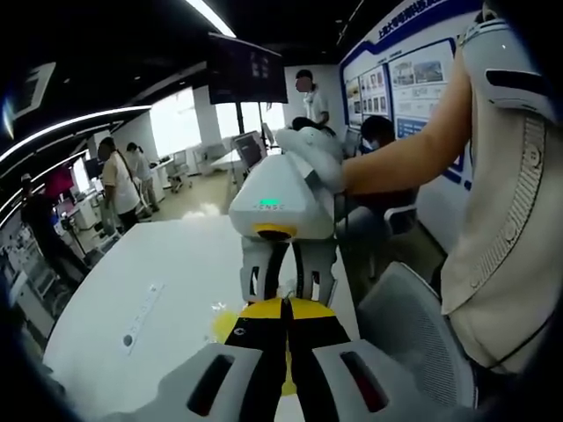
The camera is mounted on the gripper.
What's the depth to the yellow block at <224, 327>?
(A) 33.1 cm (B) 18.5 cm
(A)

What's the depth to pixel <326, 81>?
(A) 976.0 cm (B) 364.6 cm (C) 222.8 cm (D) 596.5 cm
(B)

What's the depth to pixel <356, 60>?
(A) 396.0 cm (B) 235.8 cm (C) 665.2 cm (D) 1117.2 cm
(B)

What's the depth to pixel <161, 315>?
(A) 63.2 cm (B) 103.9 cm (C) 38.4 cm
(C)

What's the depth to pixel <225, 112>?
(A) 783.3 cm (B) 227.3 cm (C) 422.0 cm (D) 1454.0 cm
(C)

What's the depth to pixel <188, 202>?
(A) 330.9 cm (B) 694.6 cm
(A)

